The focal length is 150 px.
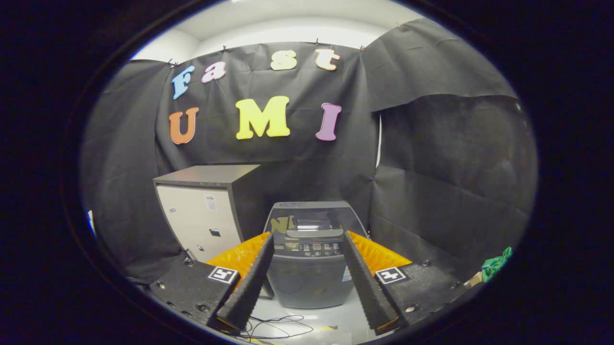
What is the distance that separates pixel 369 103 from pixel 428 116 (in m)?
0.489

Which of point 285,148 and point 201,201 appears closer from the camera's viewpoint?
point 201,201

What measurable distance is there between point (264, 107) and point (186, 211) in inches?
31.30

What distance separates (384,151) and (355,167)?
22.6cm

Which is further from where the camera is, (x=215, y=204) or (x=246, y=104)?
(x=246, y=104)

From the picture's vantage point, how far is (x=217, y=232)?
436 mm

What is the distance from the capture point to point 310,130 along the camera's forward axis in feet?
3.040

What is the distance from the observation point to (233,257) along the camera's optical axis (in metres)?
0.085

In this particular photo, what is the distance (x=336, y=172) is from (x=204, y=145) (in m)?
0.930

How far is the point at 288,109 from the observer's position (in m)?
0.879

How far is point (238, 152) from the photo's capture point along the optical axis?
0.894m

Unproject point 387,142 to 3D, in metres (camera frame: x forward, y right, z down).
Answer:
(0.854, 0.471, -0.228)

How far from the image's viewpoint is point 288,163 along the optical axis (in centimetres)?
95.0

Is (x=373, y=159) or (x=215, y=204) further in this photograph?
(x=373, y=159)

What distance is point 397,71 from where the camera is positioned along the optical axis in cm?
59.8

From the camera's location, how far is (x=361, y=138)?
942mm

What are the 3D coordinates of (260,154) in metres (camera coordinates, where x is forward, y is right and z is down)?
(0.916, -0.314, -0.144)

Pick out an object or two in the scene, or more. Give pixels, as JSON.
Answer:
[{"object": "pale floor", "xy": [330, 316]}]
